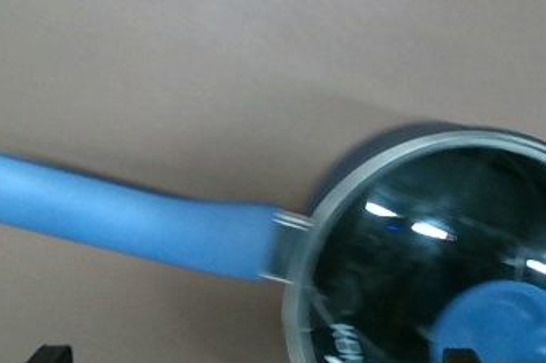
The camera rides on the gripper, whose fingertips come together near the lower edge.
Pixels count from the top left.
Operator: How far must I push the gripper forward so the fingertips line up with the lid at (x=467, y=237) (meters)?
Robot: 0.156
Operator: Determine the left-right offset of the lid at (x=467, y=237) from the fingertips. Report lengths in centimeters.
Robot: right: 9.6
